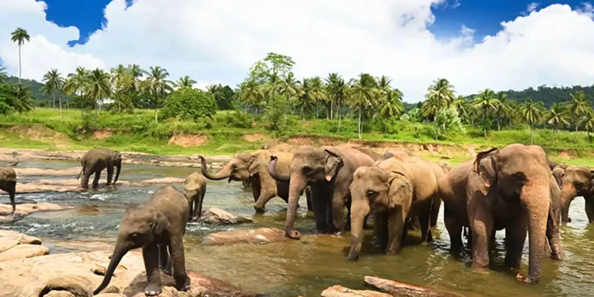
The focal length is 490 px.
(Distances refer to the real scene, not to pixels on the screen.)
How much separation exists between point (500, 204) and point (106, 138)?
227 ft

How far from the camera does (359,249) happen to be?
11.5 m

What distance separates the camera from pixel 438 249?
13.6 meters

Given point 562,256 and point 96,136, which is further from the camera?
point 96,136

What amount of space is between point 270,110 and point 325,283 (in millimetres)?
66208

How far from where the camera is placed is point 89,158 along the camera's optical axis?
24750 mm

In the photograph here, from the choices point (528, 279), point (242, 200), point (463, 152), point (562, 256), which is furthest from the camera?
point (463, 152)

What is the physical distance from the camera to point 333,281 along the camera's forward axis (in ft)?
33.5

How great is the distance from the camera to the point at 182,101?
7875 cm

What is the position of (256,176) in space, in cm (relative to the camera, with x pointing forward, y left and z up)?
(1873, 155, -108)

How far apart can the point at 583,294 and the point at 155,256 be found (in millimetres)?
8300

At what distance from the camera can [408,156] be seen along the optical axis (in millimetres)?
17047

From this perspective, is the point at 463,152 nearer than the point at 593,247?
No

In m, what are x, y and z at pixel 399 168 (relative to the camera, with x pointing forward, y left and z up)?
(12.32, -2.60, -0.50)

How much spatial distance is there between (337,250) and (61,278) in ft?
22.5

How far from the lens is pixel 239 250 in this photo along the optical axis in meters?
12.7

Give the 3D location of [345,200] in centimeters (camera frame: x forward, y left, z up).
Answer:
(1463, -145, -157)

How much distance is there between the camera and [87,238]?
1397 centimetres

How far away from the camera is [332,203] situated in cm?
1432

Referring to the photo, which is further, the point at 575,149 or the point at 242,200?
the point at 575,149

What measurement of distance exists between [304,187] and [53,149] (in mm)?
55050

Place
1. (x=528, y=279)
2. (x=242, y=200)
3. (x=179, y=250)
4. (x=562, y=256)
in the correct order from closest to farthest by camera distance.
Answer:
(x=179, y=250), (x=528, y=279), (x=562, y=256), (x=242, y=200)

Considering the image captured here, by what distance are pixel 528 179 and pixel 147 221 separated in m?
6.92
